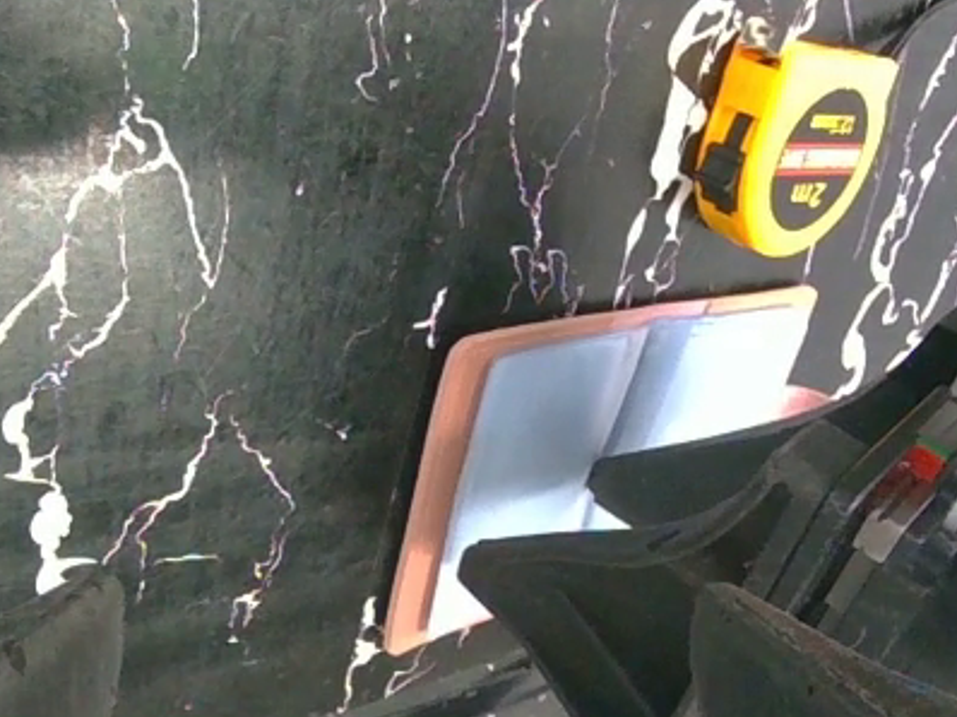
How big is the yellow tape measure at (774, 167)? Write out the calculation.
Real size ≈ 5.3 cm
Edges: (747, 249), (817, 45)
Size in pixels = √((817 - 747)² + (249 - 45)²) = 216 px
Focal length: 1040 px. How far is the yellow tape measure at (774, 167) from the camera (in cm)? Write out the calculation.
Distance = focal length · real size / size in pixels = 1040 · 5.3 / 216 = 25.5 cm
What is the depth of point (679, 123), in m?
0.273
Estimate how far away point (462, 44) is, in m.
0.220
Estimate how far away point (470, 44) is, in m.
0.221
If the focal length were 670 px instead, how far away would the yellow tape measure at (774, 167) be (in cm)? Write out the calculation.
Distance = focal length · real size / size in pixels = 670 · 5.3 / 216 = 16.4 cm
